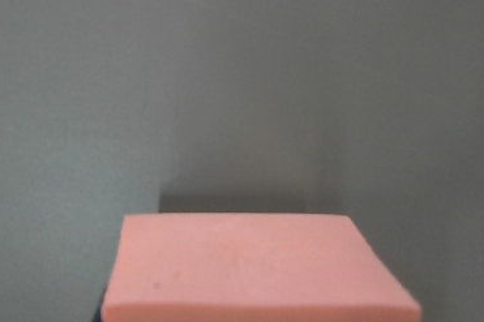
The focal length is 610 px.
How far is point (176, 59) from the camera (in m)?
0.186
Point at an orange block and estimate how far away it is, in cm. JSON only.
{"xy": [234, 309], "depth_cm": 11.5}
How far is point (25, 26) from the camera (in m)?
0.192
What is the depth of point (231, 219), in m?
0.156
